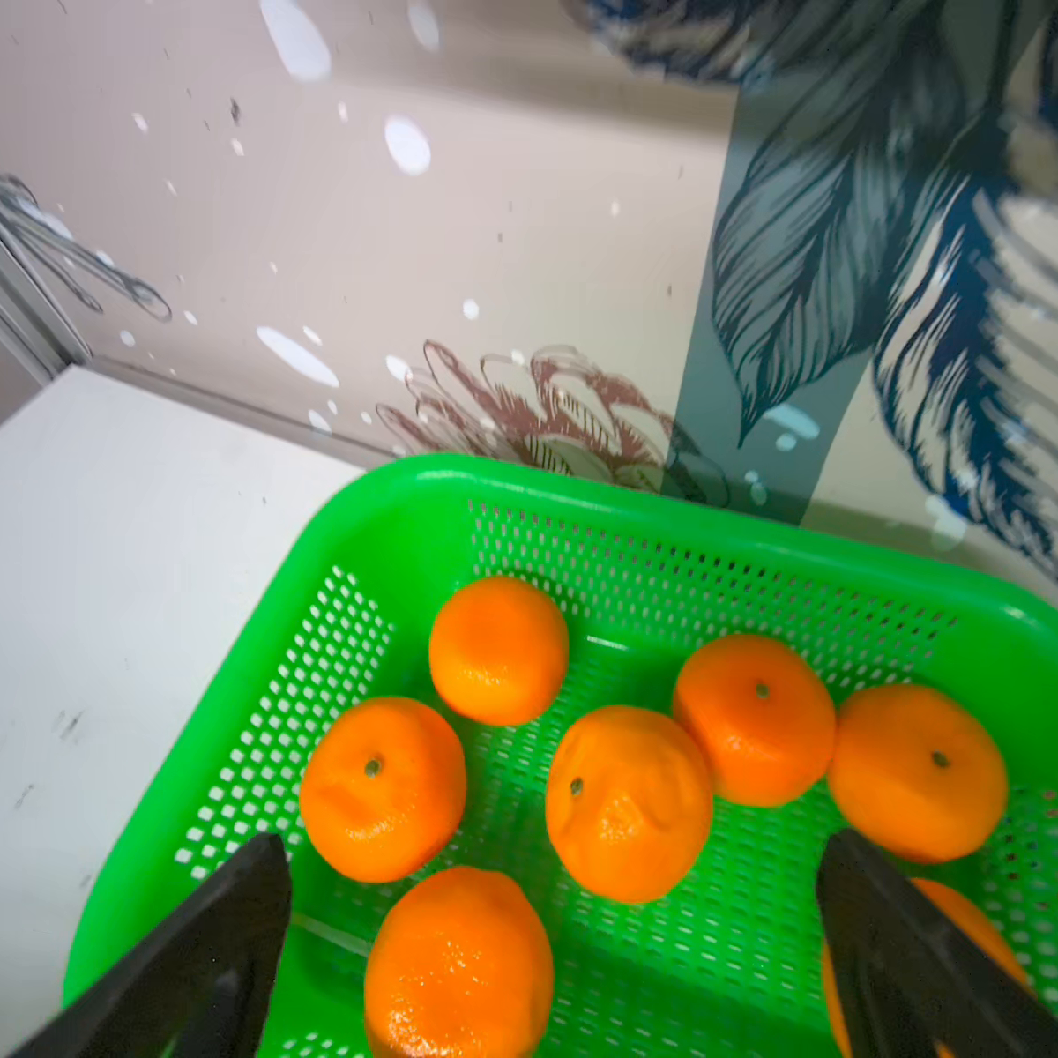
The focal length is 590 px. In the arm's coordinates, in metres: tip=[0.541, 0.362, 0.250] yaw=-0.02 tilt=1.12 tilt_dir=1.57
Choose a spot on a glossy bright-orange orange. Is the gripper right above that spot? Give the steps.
Glossy bright-orange orange: pixel (461, 957)
Where the gripper would land: (569, 960)
Gap right in the image ≈ -0.040 m
Gap up in the image ≈ -0.003 m
Image right, in the arm's axes = (cos(yaw), sin(yaw)) = (cos(-0.02), sin(-0.02)) = (1.000, -0.020)
Image up, in the arm's axes = (-sin(yaw), cos(yaw)) = (0.020, 1.000)
Move = gap right × image right + gap up × image up = -0.040 × (1.000, -0.020) + (-0.003) × (0.020, 1.000) = (-0.040, -0.002) m
Goal = tip + move = (0.541, 0.362) + (-0.040, -0.002) = (0.501, 0.360) m
Distance to move = √((-0.040)² + (-0.002)²) = 0.040 m
Lined up (within 0.02 m)? 0.040 ≥ 0.02, so no
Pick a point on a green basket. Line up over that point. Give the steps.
Green basket: pixel (684, 975)
Where the gripper would land: (569, 960)
Gap right in the image ≈ 0.052 m
Gap up in the image ≈ -0.005 m
Image right, in the arm's axes = (cos(yaw), sin(yaw)) = (cos(-0.02), sin(-0.02)) = (1.000, -0.020)
Image up, in the arm's axes = (-sin(yaw), cos(yaw)) = (0.020, 1.000)
Move = gap right × image right + gap up × image up = 0.052 × (1.000, -0.020) + (-0.005) × (0.020, 1.000) = (0.052, -0.006) m
Goal = tip + move = (0.541, 0.362) + (0.052, -0.006) = (0.593, 0.356) m
Distance to move = √(0.052² + (-0.006)²) = 0.052 m
Already lined up (within 0.02 m)? 0.052 ≥ 0.02, so no
